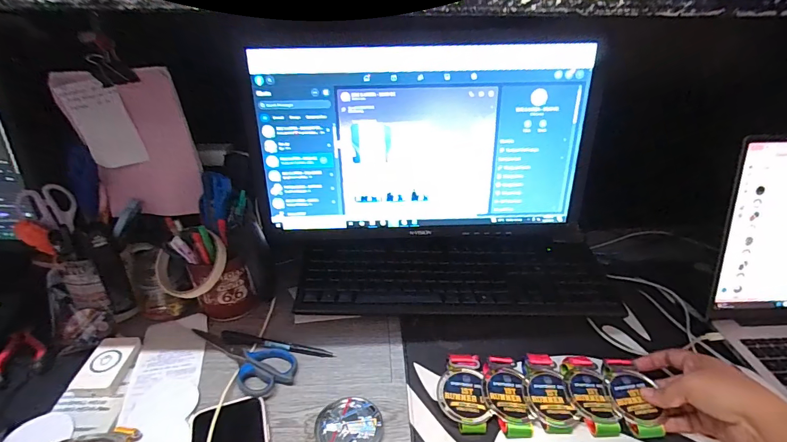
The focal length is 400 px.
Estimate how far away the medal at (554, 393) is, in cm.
44.6
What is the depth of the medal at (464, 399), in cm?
44.5
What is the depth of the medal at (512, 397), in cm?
44.1
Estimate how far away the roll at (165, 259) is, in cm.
50.0
